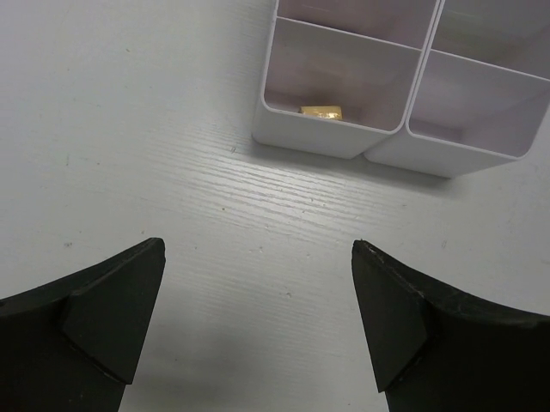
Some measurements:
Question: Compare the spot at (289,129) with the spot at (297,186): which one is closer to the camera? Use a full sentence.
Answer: The nearer to the camera, of the spot at (289,129) and the spot at (297,186), is the spot at (289,129).

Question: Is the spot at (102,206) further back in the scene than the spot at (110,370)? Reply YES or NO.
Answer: YES

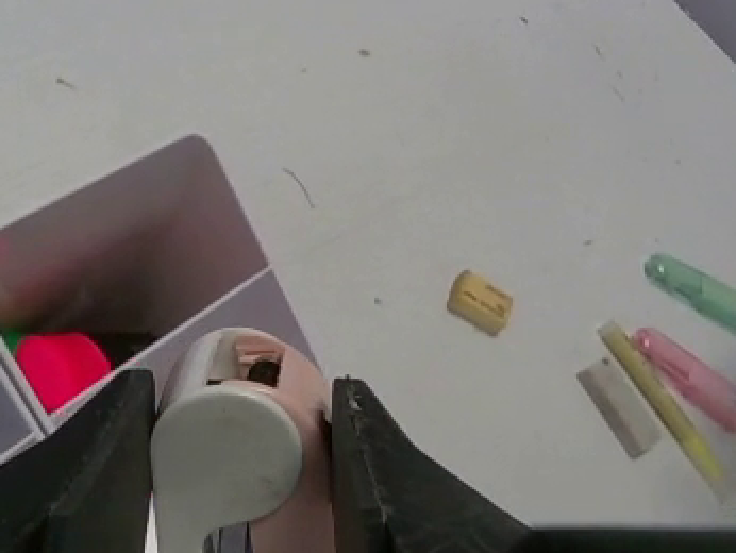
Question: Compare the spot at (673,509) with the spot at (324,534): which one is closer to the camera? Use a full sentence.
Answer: The nearer to the camera, of the spot at (673,509) and the spot at (324,534), is the spot at (324,534).

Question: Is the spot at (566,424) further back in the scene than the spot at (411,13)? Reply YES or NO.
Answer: NO

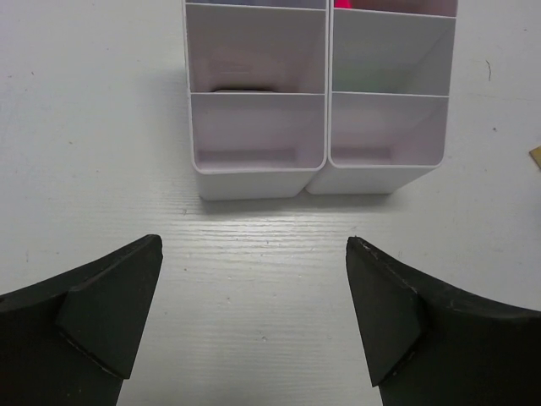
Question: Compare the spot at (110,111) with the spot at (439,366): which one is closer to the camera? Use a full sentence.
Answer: The nearer to the camera, of the spot at (110,111) and the spot at (439,366), is the spot at (439,366).

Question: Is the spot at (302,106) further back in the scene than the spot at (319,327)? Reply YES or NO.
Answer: NO

